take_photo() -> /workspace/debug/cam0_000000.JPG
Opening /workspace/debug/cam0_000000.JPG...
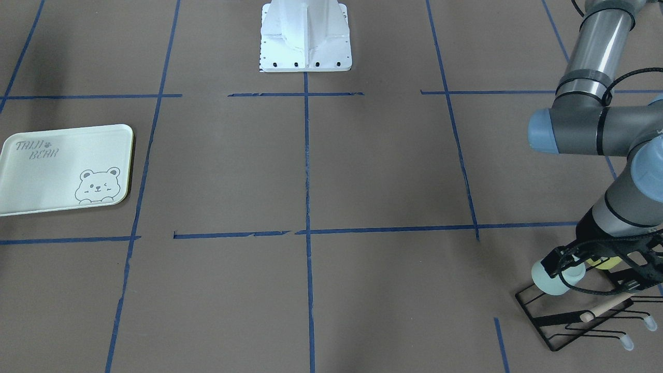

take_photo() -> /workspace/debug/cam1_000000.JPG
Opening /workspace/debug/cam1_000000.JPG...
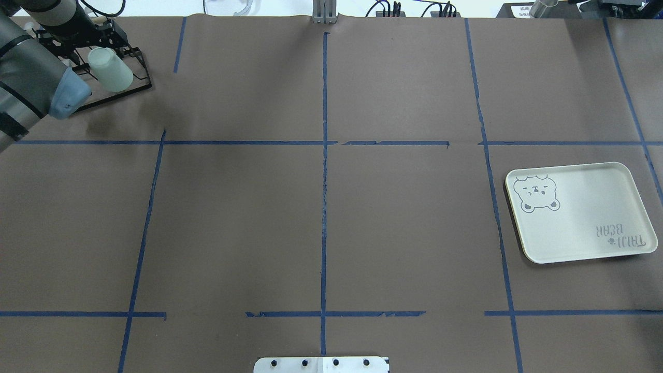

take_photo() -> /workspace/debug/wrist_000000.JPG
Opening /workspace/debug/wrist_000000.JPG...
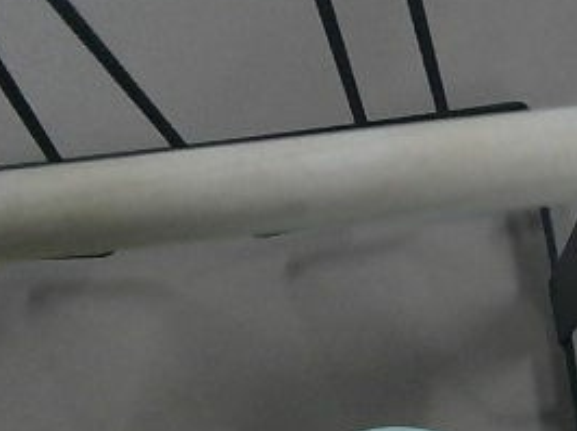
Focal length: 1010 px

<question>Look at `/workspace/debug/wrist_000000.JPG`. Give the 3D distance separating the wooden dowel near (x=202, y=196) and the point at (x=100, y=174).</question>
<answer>About 1.6 cm</answer>
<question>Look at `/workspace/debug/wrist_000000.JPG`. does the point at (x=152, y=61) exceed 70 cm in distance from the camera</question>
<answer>No</answer>
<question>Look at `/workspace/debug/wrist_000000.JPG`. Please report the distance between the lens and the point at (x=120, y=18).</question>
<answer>About 35.4 cm</answer>
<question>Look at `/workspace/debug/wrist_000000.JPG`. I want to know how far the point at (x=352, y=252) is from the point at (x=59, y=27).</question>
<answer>About 13.0 cm</answer>
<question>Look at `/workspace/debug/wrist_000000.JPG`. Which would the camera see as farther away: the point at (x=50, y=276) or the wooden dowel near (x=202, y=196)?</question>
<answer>The point at (x=50, y=276)</answer>
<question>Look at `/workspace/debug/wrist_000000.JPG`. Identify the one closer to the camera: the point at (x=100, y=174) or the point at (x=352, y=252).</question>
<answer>The point at (x=100, y=174)</answer>
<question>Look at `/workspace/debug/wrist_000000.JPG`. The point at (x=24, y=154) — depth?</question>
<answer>About 34.8 cm</answer>
